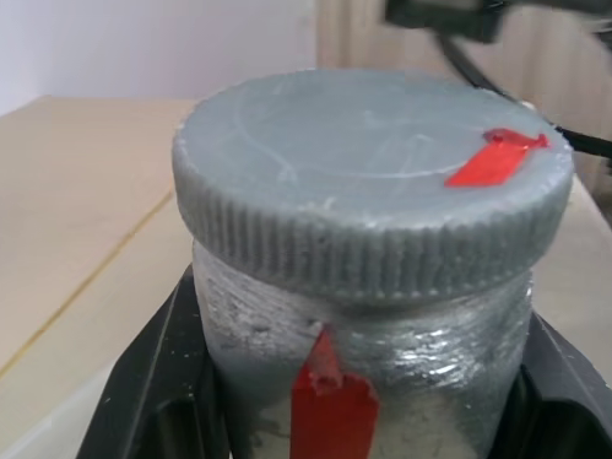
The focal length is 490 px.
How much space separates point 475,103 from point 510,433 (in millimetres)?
45

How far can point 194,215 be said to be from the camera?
0.179 ft

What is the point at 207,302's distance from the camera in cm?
6.0

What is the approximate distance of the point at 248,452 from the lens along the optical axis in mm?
67

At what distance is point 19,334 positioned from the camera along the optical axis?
308 millimetres

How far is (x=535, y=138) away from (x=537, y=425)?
0.037 meters

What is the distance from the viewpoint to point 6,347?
29.7 centimetres

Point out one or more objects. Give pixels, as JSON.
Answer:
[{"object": "jar", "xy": [367, 410]}]

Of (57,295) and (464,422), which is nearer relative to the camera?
(464,422)

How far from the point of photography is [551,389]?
61 mm

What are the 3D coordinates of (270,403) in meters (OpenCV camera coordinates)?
(-0.004, 0.022, 0.059)

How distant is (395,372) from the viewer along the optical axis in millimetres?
54

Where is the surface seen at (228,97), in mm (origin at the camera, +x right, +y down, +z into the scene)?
(-11, -19, 68)

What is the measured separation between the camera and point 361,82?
73 mm

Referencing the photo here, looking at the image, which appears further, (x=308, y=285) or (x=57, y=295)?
(x=57, y=295)

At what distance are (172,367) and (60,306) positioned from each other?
1.036ft

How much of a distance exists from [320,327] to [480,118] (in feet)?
0.116
